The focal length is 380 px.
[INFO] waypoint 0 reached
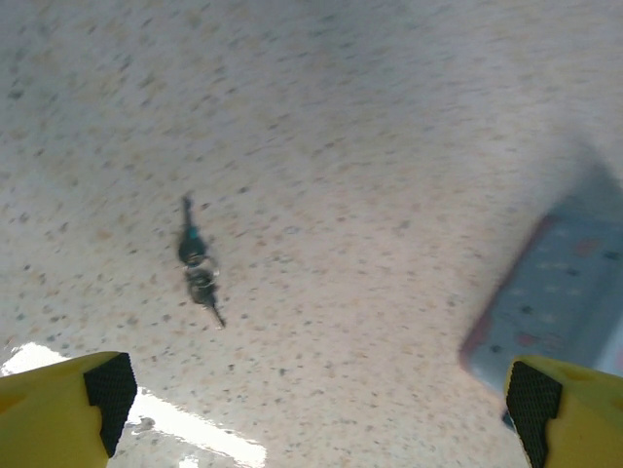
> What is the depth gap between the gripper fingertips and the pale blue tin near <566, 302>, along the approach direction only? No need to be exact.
Approximately 110 millimeters.
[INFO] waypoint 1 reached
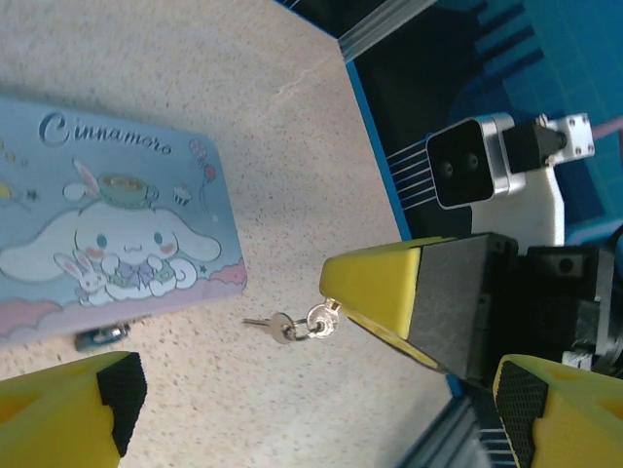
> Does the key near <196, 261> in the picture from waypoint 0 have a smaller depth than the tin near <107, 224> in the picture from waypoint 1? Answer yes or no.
Yes.
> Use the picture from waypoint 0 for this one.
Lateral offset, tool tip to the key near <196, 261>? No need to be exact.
Left by 56 millimeters.
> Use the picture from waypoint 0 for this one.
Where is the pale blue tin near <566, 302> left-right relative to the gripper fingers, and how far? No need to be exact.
Right by 143 millimeters.
